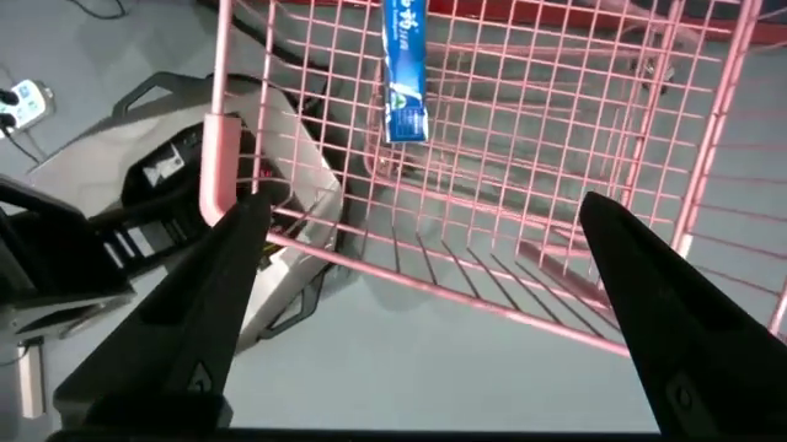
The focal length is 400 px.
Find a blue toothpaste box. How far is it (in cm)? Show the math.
Position in the image: (403, 68)
Endpoints: (387, 71), (425, 71)
Size in pixels = 425 - 387 = 38 px
Physical size ~ 3.2 cm
Depth = focal length * physical size / size in pixels = 400 * 3.2 / 38 = 33.7 cm
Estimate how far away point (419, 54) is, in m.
0.328
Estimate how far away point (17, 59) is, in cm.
108.1
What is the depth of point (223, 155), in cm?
28.5
